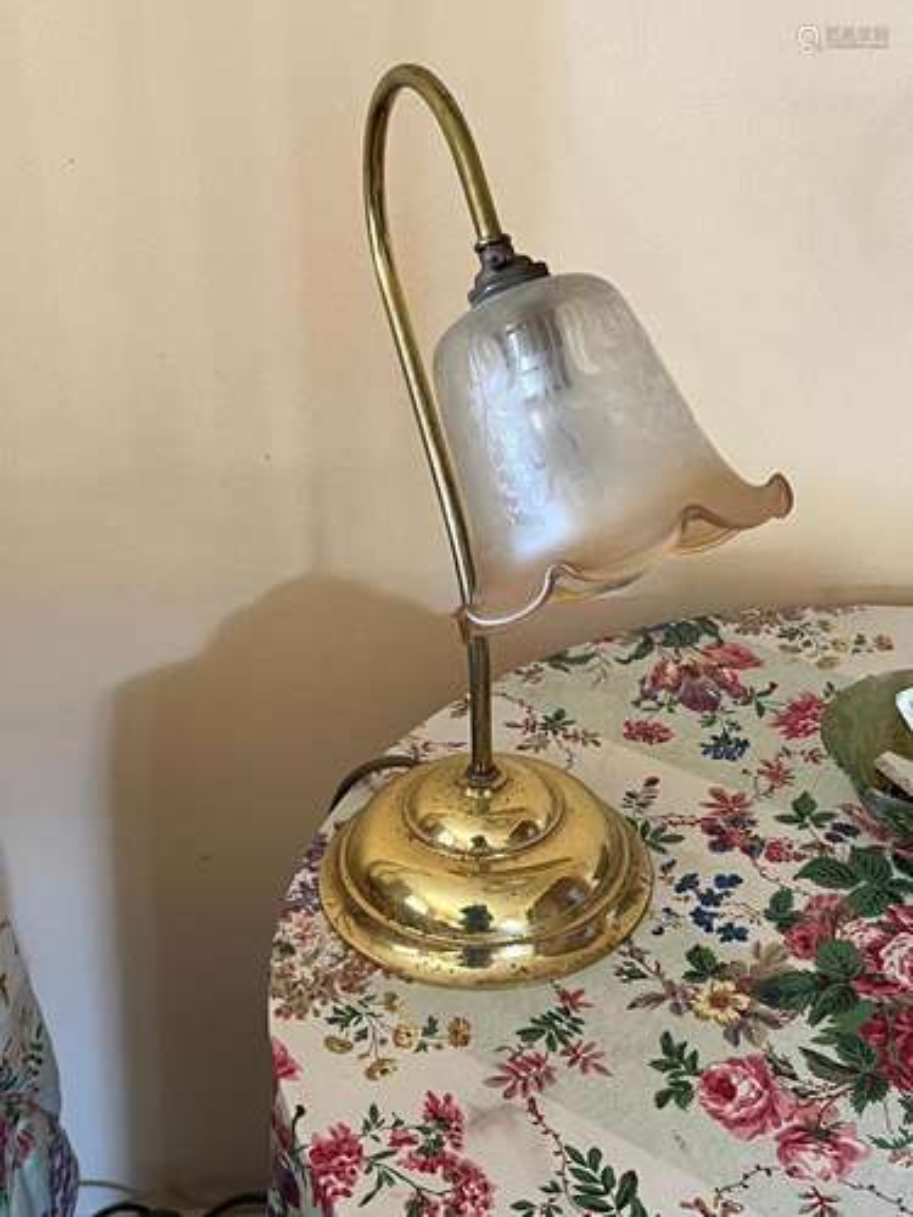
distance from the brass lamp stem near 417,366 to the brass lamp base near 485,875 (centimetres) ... 24.2
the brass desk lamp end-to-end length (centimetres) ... 37.8
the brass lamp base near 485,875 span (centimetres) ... 15.6
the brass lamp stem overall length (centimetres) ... 32.3
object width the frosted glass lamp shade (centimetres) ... 13.1
